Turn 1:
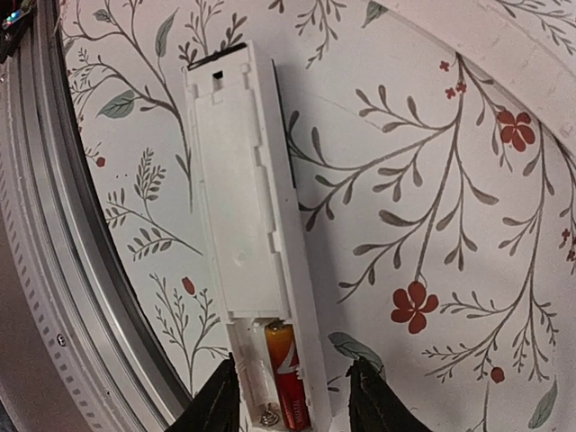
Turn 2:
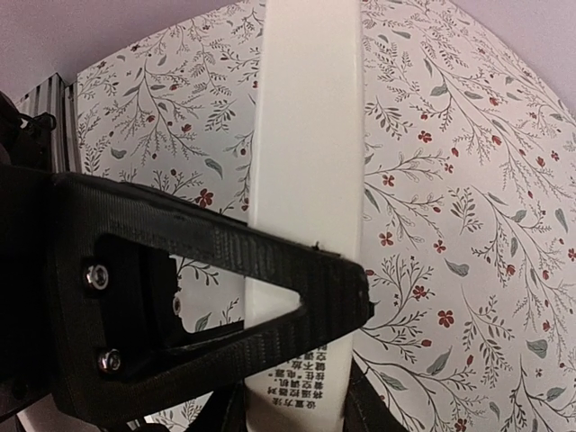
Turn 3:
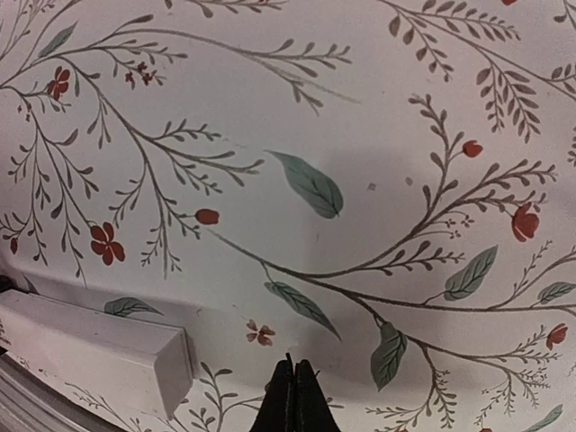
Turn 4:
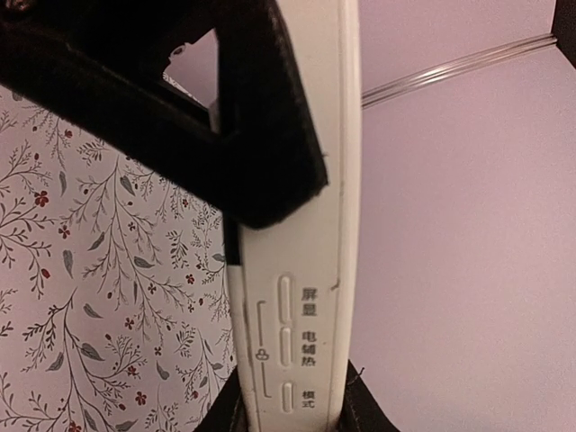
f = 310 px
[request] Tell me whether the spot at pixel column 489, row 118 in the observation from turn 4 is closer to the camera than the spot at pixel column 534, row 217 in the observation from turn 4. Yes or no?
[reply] No.
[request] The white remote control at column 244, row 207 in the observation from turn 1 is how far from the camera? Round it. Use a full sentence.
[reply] From the lens, the white remote control at column 244, row 207 in the observation from turn 1 is about 0.09 m away.
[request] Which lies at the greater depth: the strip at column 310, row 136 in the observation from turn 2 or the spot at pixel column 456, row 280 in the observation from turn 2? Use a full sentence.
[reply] Out of the strip at column 310, row 136 in the observation from turn 2 and the spot at pixel column 456, row 280 in the observation from turn 2, the one further from the camera is the spot at pixel column 456, row 280 in the observation from turn 2.
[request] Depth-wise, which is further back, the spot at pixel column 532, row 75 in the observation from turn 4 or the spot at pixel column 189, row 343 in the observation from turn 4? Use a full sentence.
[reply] Depth comparison of the spot at pixel column 532, row 75 in the observation from turn 4 and the spot at pixel column 189, row 343 in the observation from turn 4: the farther is the spot at pixel column 532, row 75 in the observation from turn 4.
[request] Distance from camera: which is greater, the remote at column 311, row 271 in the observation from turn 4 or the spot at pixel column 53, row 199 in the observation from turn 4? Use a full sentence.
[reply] Measured from the camera, the farther of the remote at column 311, row 271 in the observation from turn 4 and the spot at pixel column 53, row 199 in the observation from turn 4 is the spot at pixel column 53, row 199 in the observation from turn 4.
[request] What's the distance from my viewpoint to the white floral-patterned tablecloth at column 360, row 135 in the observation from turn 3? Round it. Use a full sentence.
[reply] Measured from the camera, the white floral-patterned tablecloth at column 360, row 135 in the observation from turn 3 is 0.09 m away.
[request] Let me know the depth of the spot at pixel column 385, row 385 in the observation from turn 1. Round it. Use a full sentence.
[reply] The spot at pixel column 385, row 385 in the observation from turn 1 appears at a camera distance of 0.07 m.
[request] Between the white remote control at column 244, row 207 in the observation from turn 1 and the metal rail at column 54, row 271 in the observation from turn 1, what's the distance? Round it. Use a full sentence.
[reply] In the real scene, the white remote control at column 244, row 207 in the observation from turn 1 and the metal rail at column 54, row 271 in the observation from turn 1 are separated by 0.18 m, point to point.
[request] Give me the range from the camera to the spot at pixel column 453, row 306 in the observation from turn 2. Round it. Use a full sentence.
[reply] Seen from the camera, the spot at pixel column 453, row 306 in the observation from turn 2 lies at a depth of 0.24 m.
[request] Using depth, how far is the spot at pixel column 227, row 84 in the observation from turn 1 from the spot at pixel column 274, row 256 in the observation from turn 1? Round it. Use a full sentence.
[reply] As the crow flies, the spot at pixel column 227, row 84 in the observation from turn 1 to the spot at pixel column 274, row 256 in the observation from turn 1 is 0.06 m.
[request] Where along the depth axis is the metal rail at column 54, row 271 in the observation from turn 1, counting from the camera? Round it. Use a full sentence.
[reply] Seen from the camera, the metal rail at column 54, row 271 in the observation from turn 1 lies at a depth of 0.17 m.
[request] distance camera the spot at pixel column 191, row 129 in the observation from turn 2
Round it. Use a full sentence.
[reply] The camera depth at the spot at pixel column 191, row 129 in the observation from turn 2 is 0.33 m.
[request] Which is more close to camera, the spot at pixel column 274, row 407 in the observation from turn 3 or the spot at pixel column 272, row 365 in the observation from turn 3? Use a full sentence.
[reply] Of the spot at pixel column 272, row 365 in the observation from turn 3 and the spot at pixel column 274, row 407 in the observation from turn 3, the one nearer the lens is the spot at pixel column 274, row 407 in the observation from turn 3.
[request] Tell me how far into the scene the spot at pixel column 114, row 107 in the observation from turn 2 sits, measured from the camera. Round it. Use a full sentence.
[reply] From where the picture was taken, the spot at pixel column 114, row 107 in the observation from turn 2 is about 0.36 m away.
